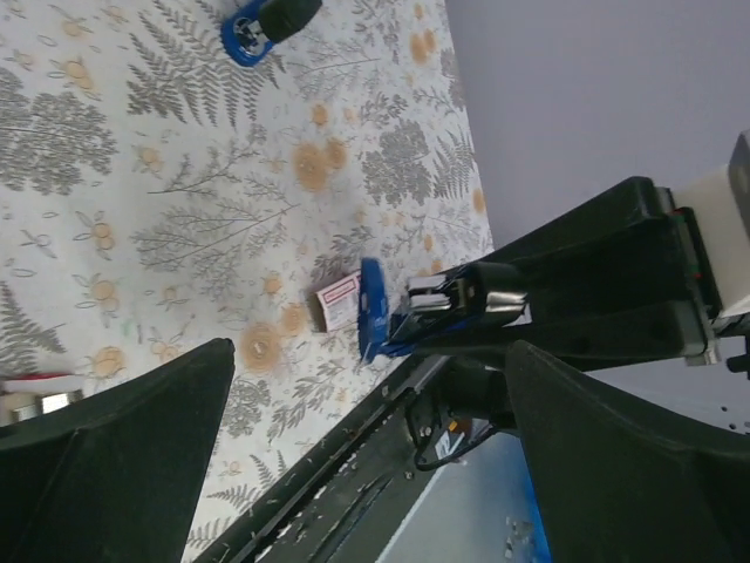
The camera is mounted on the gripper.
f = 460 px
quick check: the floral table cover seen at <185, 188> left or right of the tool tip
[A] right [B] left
B
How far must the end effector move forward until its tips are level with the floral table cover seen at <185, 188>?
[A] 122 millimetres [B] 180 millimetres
B
